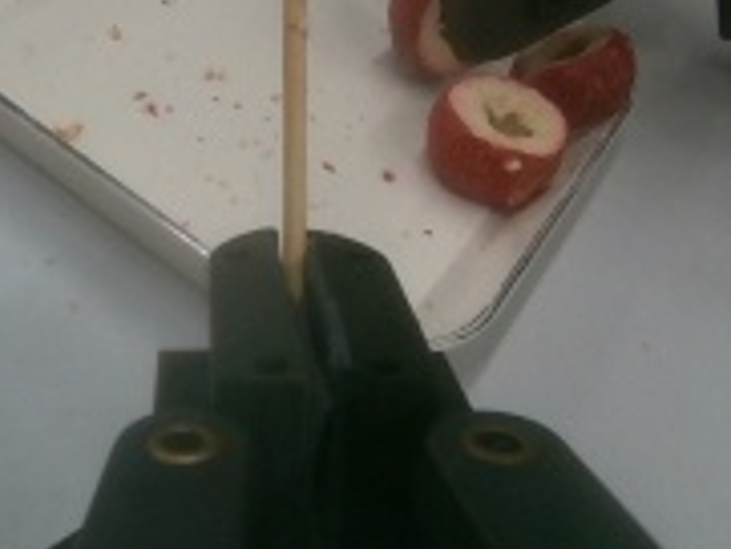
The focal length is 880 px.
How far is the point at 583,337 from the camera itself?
0.201 m

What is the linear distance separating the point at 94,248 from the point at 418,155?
8.5cm

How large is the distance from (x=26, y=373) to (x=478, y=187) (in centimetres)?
10.9

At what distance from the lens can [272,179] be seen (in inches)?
7.59

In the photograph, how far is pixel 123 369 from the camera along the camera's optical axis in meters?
0.152

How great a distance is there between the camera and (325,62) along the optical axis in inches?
8.94

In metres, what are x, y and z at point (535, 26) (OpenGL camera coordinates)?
(0.039, 0.059, -0.217)

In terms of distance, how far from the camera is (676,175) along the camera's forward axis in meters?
0.256

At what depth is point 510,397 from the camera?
183 mm

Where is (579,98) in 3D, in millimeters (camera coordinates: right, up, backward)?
(50, 43, -223)

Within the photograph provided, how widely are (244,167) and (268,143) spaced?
11mm

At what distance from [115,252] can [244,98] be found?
0.058 metres

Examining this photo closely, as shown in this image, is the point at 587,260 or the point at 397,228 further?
the point at 587,260

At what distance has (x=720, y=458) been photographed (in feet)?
0.637

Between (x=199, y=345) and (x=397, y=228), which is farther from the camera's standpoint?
(x=397, y=228)

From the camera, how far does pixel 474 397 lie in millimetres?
179

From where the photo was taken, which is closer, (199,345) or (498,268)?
(199,345)
